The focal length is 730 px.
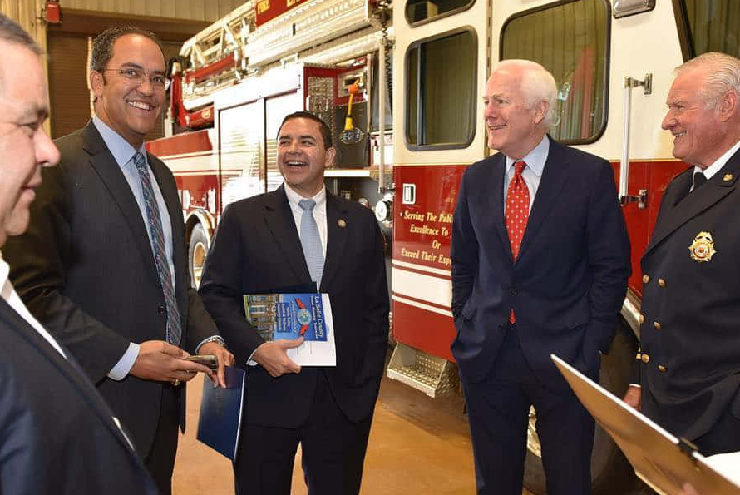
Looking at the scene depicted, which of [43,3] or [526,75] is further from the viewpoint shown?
[43,3]

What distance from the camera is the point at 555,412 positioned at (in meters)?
2.47

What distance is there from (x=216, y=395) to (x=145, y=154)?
2.47ft

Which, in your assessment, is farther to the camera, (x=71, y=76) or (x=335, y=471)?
(x=71, y=76)

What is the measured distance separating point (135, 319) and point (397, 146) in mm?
2508

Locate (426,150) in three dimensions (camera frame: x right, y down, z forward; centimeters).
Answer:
(31, -54, 405)

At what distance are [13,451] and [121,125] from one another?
1.41m

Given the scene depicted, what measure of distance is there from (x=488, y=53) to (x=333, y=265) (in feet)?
5.49

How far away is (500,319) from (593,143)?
3.46ft

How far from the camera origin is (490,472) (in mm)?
2628

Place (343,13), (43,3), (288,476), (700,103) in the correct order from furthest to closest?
(43,3), (343,13), (288,476), (700,103)

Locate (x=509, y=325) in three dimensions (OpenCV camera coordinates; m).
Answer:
(0.48, 0.27, 2.50)

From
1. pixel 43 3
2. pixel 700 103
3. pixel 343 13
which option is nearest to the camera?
pixel 700 103

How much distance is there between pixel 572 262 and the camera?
2.45 metres

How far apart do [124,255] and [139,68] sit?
58 cm

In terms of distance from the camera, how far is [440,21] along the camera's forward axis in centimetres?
388

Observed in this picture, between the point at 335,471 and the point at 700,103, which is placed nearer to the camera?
the point at 700,103

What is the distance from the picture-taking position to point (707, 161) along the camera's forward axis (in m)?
2.06

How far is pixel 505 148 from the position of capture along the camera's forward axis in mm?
2520

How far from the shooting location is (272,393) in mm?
2378

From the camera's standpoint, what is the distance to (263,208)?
2469 millimetres

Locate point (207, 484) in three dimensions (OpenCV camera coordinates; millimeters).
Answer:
(-853, 1245, 3824)

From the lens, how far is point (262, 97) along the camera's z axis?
6.03m
